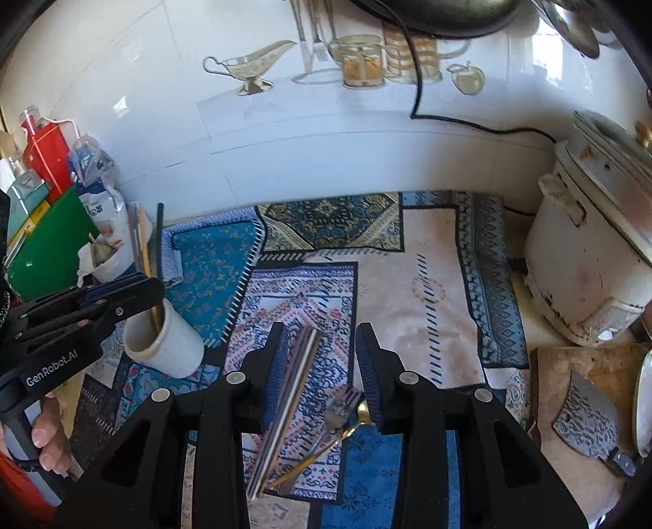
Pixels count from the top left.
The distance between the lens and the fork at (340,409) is 9.9 inches.
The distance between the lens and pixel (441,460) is 1.7 inches.
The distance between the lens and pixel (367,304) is 13.1 inches.
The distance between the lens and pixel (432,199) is 14.1 inches.
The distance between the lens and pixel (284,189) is 15.8 inches.
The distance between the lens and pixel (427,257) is 14.4 inches.
